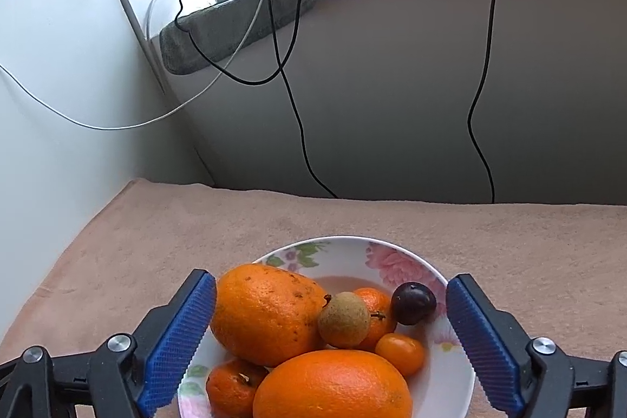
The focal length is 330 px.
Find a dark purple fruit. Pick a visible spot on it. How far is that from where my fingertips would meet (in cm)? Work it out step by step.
Where the fingertips would meet: pixel (331, 278), depth: about 12.9 cm
Dark purple fruit: pixel (412, 302), depth: about 16.6 cm
Forward = object depth - fingertip depth = 16.6 - 12.9 = 3.7 cm
Right of the fingertips: about 4.3 cm
Down from the fingertips: about 2.5 cm
Distance = sqrt(forward^2 + right^2 + down^2) = sqrt(3.7^2 + 4.3^2 + 2.5^2) = 6.2 cm
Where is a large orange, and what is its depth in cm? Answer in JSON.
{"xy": [327, 410], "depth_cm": 11.2}
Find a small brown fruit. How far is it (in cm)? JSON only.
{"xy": [343, 322], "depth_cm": 15.0}
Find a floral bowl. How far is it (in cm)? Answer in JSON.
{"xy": [343, 263], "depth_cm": 22.2}
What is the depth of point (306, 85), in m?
0.398
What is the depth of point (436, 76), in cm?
32.6
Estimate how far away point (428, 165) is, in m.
0.402
